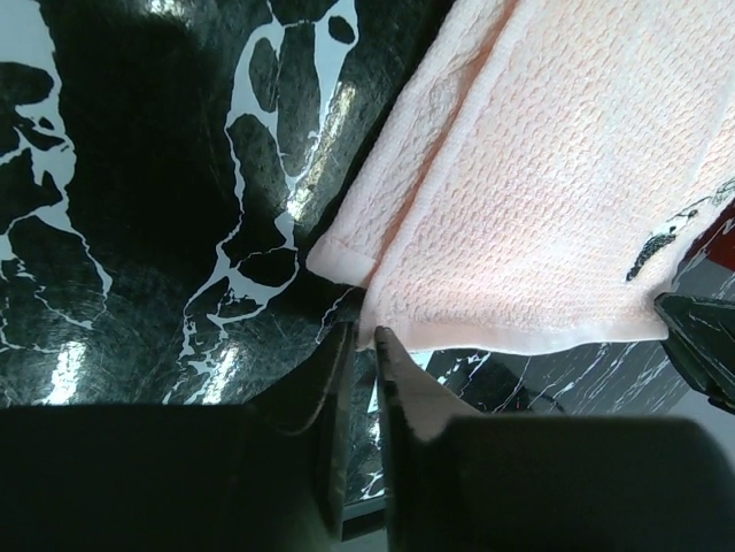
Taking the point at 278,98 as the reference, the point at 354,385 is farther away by 0.082 m.
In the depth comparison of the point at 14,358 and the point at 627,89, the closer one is the point at 14,358.
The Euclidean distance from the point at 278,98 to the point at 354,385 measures 0.117 m.
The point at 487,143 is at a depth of 0.133 m.
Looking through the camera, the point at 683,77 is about 0.165 m away.
